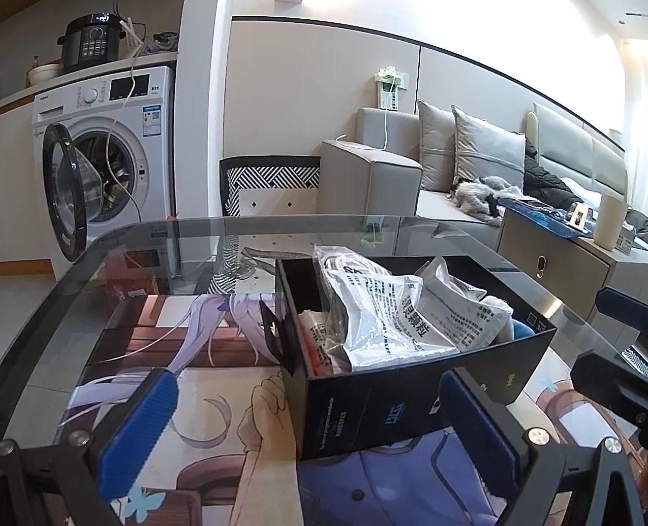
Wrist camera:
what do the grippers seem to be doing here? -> reaching for an open box of packets
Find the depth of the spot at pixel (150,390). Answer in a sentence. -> In this image, the depth of the spot at pixel (150,390) is roughly 83 millimetres.
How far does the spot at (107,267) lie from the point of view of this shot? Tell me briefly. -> The spot at (107,267) sits 344 millimetres from the camera.
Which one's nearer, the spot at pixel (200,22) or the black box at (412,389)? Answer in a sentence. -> In the comparison between the spot at pixel (200,22) and the black box at (412,389), the closer to the camera is the black box at (412,389).
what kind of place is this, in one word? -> home
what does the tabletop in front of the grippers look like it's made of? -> clear glass
